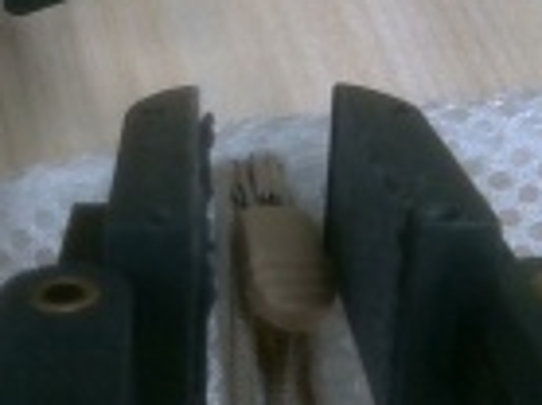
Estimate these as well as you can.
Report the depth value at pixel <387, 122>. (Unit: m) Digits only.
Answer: 0.086
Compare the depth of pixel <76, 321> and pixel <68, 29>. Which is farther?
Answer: pixel <68, 29>
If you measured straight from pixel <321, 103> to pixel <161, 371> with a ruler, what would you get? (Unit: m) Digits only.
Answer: 0.063
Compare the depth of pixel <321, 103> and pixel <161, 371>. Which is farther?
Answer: pixel <321, 103>
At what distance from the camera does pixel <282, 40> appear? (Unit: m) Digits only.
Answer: 0.128
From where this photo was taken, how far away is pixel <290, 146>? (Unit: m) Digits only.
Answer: 0.109
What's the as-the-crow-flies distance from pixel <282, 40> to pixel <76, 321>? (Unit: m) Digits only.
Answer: 0.075
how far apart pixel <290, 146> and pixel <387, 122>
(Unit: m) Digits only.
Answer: 0.025
